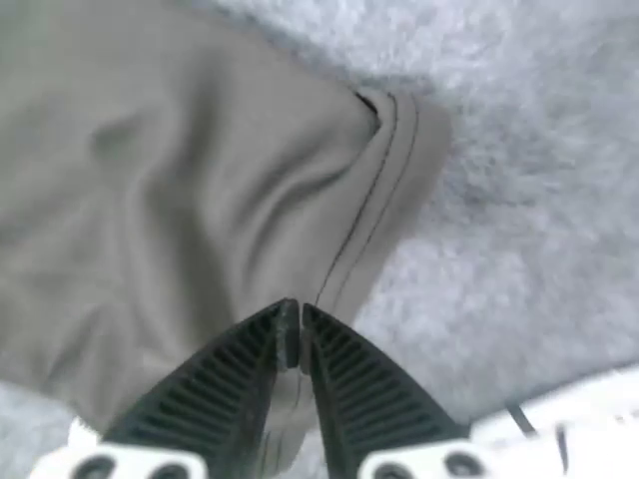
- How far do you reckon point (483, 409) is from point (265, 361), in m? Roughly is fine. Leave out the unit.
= 0.12
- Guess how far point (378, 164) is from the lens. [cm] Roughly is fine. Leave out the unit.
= 14
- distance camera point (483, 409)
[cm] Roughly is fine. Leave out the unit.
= 19
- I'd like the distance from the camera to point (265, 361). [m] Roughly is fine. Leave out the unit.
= 0.11
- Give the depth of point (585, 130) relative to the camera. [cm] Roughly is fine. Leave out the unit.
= 14
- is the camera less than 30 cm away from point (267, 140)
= Yes.
